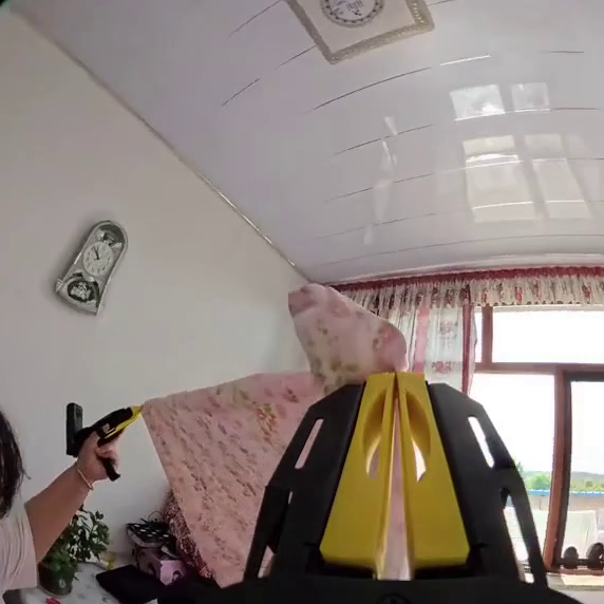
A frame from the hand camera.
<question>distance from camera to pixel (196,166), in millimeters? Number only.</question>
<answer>2839</answer>
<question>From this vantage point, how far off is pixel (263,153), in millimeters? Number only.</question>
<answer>2553</answer>
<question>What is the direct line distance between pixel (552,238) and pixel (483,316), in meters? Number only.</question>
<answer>1.110</answer>
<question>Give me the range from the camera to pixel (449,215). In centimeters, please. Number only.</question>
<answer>251.4</answer>
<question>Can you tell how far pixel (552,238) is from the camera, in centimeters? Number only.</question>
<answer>221.1</answer>
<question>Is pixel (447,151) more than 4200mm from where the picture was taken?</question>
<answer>No.</answer>
